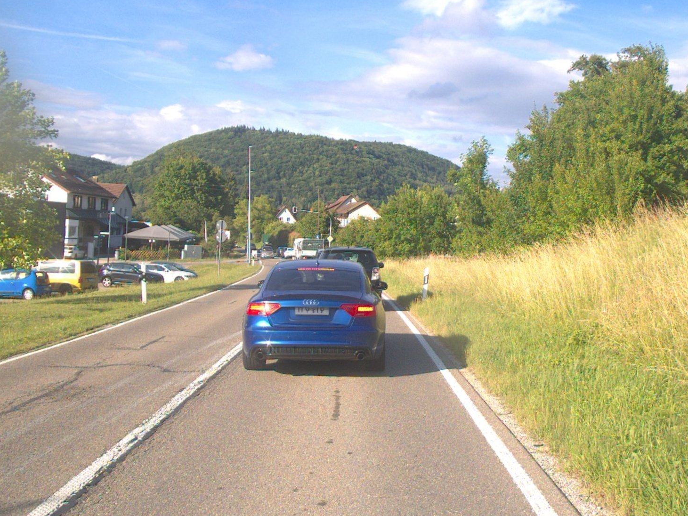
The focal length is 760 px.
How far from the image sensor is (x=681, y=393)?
7.39 meters

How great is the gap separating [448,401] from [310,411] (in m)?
1.50

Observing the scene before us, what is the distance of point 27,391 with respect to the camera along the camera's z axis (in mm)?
8318

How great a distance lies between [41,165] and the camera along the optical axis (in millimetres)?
24944

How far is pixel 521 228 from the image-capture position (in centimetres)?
2890

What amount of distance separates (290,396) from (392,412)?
1272mm

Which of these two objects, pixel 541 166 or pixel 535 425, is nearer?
pixel 535 425

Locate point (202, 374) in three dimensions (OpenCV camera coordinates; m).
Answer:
(-1.73, 1.36, 9.45)

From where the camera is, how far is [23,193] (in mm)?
25093

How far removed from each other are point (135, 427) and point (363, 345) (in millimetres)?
2992

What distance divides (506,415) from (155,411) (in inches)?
133

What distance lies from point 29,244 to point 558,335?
18.6 metres

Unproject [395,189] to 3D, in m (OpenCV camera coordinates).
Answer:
(4.36, -5.48, 63.55)

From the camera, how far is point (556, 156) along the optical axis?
91.1 feet

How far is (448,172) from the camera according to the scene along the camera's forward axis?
57.8m

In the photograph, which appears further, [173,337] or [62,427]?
[173,337]

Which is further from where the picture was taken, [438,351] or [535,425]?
[438,351]

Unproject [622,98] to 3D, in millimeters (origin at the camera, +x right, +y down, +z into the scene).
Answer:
(11035, -6039, 29457)

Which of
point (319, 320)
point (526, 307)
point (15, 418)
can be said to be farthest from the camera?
point (526, 307)

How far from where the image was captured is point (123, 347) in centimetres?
1196

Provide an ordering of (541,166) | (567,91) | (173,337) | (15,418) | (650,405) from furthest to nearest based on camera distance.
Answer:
(567,91) > (541,166) > (173,337) > (15,418) > (650,405)

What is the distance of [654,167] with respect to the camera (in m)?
28.1

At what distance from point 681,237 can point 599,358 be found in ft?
19.7
